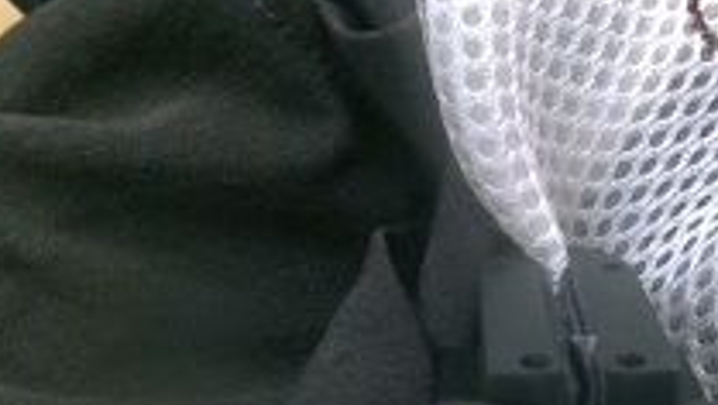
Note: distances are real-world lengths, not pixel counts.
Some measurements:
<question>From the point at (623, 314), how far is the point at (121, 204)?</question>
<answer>~108 millimeters.</answer>
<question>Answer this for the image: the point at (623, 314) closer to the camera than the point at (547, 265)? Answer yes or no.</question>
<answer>Yes.</answer>
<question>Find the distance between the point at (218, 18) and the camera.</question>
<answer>~177 millimeters.</answer>
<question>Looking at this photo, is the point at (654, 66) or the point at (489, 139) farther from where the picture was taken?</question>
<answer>The point at (654, 66).</answer>
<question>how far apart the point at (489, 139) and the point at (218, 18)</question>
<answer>~81 millimeters.</answer>
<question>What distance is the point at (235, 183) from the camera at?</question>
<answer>~168 millimeters.</answer>
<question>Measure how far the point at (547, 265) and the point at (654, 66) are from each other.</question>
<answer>~65 millimeters.</answer>
